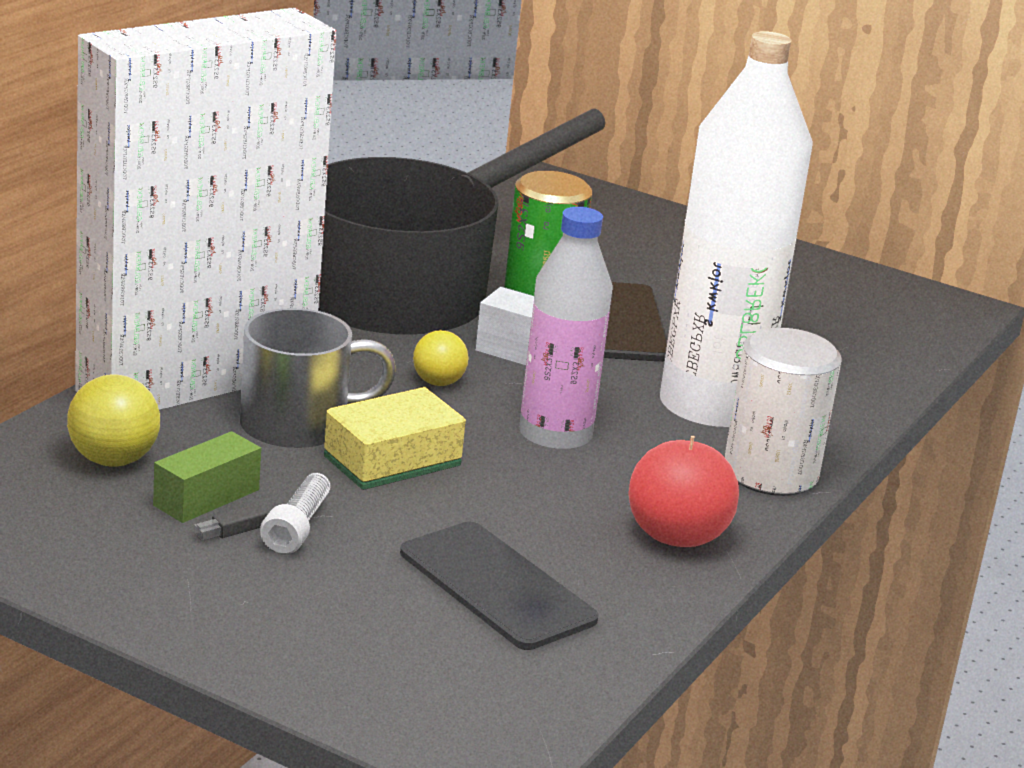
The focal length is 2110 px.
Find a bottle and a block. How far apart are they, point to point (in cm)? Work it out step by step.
Bottle: pixel (567, 337), depth: about 159.5 cm
Block: pixel (206, 476), depth: about 148.6 cm
Difference in the image plane: about 27.6 cm
Depth difference = 159.5 - 148.6 = 10.9 cm
Distance = sqrt(difference in the image plane^2 + depth difference^2) = sqrt(27.6^2 + 10.9^2) = 29.7 cm
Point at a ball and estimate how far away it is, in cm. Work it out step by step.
Location: (440, 358)
Opposite edges: (413, 358), (467, 358)
Size in pixels = 467 - 413 = 54 px
True size: about 4.3 cm
Depth = focal length * true size / size in pixels = 2110 * 4.3 / 54 = 168.0 cm
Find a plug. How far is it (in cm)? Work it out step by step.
Location: (231, 522)
Opposite edges: (195, 533), (267, 513)
Size in pixels = sqrt((267 - 195)^2 + (533 - 513)^2) = 75 px
True size: about 5.4 cm
Depth = focal length * true size / size in pixels = 2110 * 5.4 / 75 = 151.9 cm
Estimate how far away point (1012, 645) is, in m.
3.122
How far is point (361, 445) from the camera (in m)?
1.538
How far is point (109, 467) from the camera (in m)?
1.544
